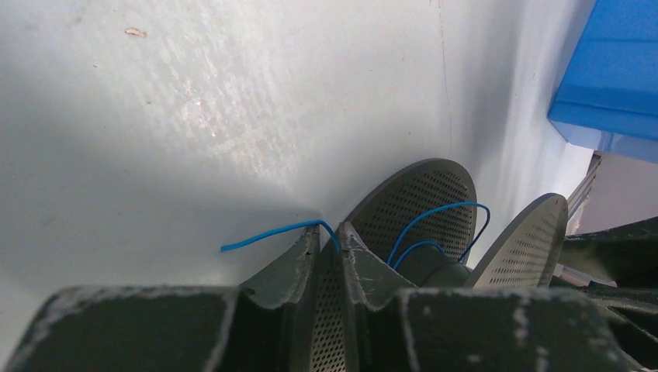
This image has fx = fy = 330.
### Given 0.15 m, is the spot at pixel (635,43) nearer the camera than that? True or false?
false

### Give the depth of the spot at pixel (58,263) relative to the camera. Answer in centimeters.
8.9 cm

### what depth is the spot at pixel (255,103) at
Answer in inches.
4.4 in

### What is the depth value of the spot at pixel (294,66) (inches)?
4.6 in

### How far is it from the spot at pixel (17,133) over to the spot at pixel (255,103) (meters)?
0.061 m

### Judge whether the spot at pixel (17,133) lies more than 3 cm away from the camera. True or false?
true

